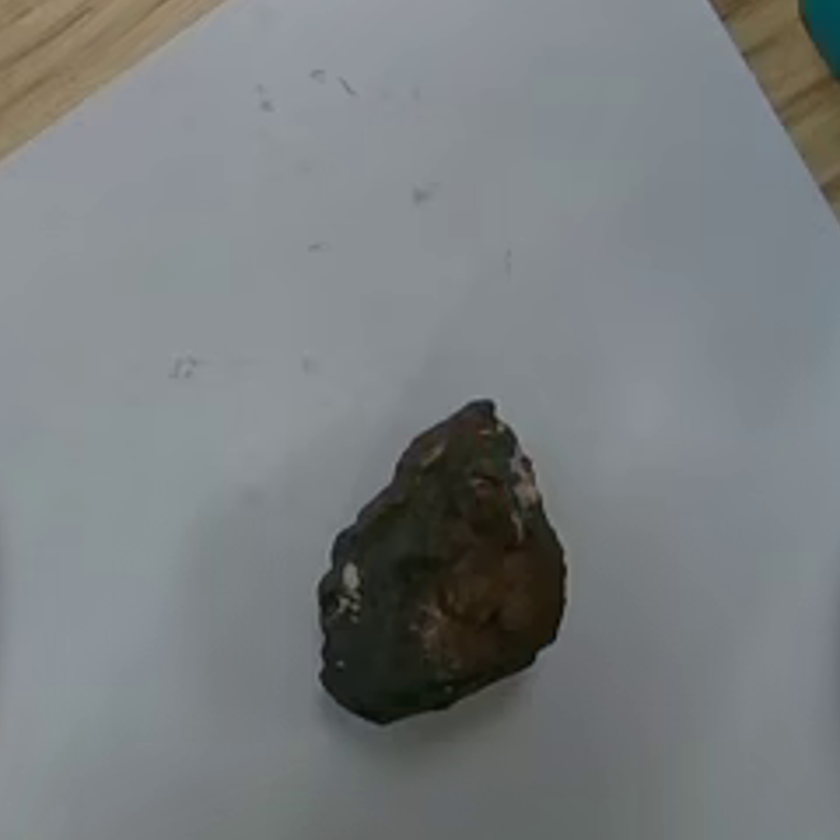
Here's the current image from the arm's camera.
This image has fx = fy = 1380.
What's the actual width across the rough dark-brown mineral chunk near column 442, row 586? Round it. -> Close to 0.02 m.
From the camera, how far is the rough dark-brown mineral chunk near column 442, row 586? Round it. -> Estimated at 0.11 m.
